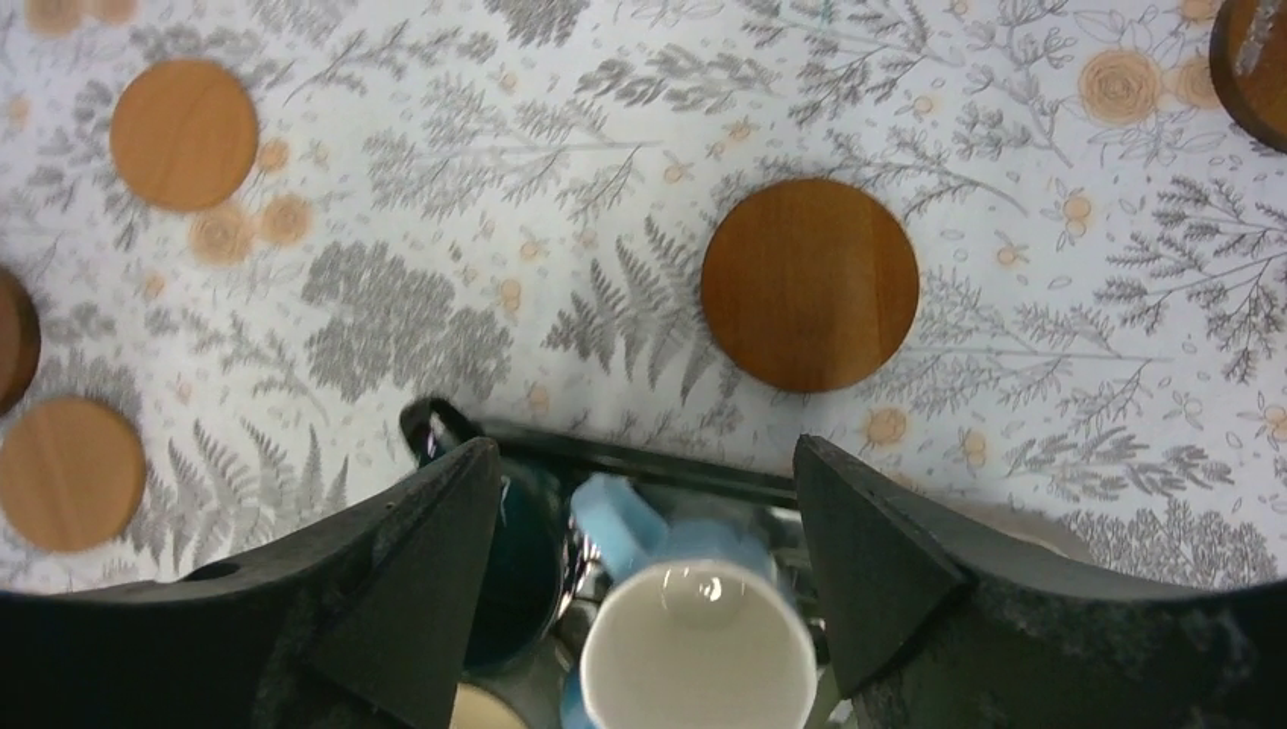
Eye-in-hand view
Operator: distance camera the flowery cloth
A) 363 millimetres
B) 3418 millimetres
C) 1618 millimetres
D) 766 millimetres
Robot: A) 363 millimetres
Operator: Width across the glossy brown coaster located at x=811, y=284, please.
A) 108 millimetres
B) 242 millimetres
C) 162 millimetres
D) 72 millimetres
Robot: A) 108 millimetres
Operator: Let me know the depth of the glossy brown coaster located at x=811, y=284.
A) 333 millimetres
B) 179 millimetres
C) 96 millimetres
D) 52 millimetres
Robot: A) 333 millimetres
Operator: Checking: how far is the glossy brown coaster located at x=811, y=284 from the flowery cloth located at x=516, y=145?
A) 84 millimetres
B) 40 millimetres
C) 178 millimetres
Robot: C) 178 millimetres
